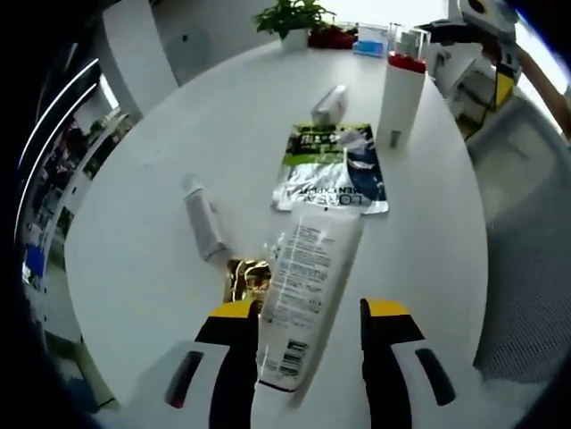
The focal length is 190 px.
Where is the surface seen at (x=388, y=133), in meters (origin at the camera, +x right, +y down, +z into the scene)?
(0.096, -0.098, 0.183)

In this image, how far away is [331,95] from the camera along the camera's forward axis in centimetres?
26.0

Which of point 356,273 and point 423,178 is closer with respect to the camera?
point 356,273

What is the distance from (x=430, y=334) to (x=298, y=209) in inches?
6.68

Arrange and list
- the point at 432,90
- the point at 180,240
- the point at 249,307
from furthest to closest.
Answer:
the point at 432,90 → the point at 180,240 → the point at 249,307

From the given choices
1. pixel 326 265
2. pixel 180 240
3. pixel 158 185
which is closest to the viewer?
pixel 326 265

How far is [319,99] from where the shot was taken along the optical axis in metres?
0.306

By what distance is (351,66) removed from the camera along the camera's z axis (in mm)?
429

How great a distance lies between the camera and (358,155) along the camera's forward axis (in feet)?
0.701

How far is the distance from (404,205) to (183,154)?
353 millimetres

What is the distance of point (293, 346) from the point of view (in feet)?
0.350

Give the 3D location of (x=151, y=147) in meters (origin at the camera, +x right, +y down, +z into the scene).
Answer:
(-0.384, -0.185, 0.334)

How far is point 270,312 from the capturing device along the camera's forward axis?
0.400 ft

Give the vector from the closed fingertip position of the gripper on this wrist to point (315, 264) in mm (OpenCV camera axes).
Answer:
(11, -18, 12)

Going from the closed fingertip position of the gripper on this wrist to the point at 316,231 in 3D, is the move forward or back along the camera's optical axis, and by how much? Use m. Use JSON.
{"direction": "forward", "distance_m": 0.028}

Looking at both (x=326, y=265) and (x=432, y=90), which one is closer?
(x=326, y=265)

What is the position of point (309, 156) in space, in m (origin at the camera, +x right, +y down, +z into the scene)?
(0.007, -0.077, 0.221)

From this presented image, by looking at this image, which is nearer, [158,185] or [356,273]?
[356,273]

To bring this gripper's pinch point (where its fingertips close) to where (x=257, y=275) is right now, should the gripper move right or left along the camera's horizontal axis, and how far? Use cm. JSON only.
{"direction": "left", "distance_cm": 3.8}

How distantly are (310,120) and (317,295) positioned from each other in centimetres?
25.5

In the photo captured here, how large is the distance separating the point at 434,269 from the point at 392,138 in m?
0.147

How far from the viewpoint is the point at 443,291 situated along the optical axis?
0.131m

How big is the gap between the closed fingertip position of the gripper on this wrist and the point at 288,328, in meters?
0.026

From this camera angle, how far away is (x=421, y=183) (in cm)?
19.0

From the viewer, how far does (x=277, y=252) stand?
0.168 meters

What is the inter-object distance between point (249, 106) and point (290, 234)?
312mm

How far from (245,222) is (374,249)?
129 millimetres
